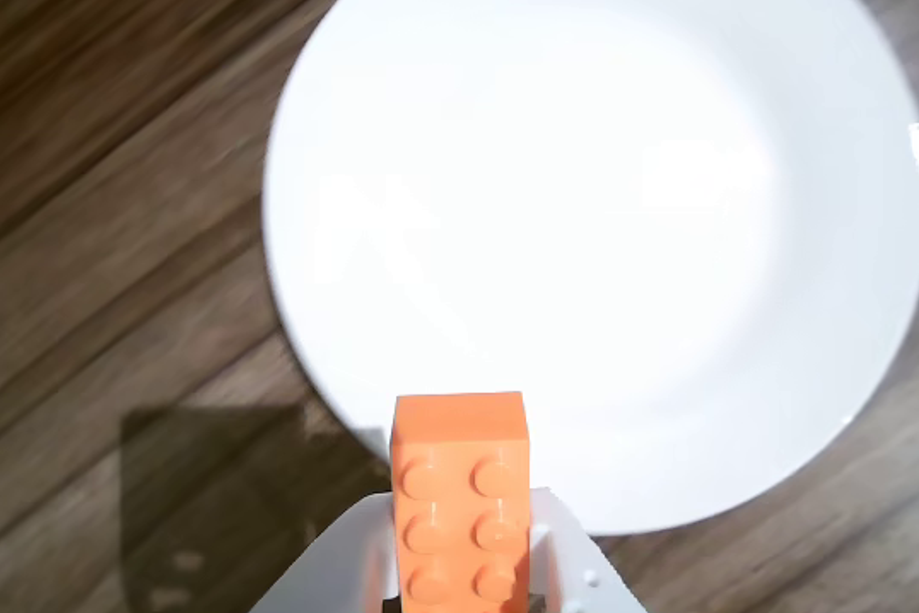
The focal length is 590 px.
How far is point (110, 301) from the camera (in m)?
0.201
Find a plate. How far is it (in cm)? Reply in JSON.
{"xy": [632, 69], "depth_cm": 18.2}
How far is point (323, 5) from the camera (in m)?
0.210
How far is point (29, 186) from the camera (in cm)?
20.8
